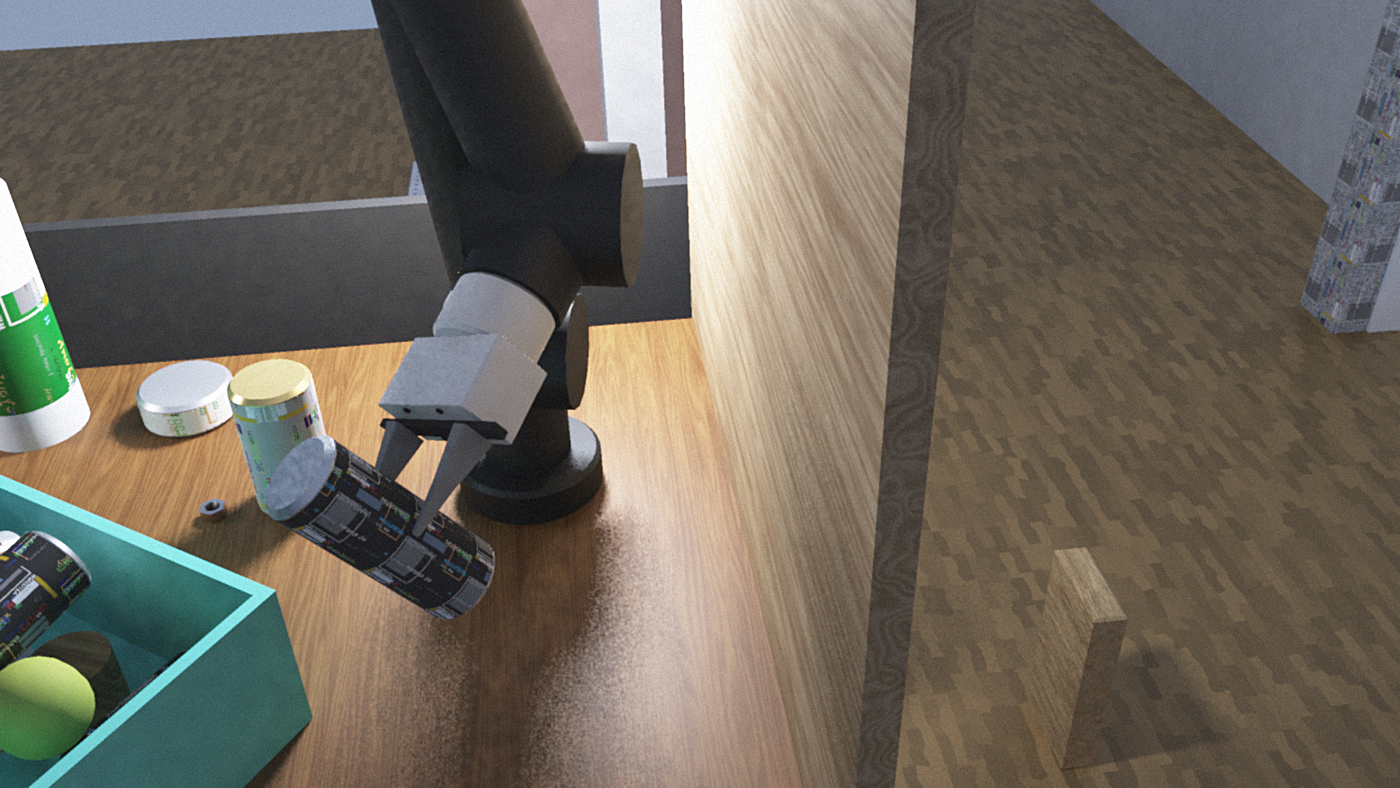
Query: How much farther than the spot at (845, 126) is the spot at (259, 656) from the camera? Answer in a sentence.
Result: The depth gap between the spot at (845, 126) and the farther spot at (259, 656) is 28.0 cm.
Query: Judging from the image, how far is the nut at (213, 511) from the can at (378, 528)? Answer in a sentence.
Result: The distance from the nut at (213, 511) to the can at (378, 528) is 41.9 cm.
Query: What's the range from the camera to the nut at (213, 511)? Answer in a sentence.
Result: From the lens, the nut at (213, 511) is about 102.7 cm away.
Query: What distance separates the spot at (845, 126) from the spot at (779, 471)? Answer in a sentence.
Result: The distance from the spot at (845, 126) to the spot at (779, 471) is 31.2 cm.
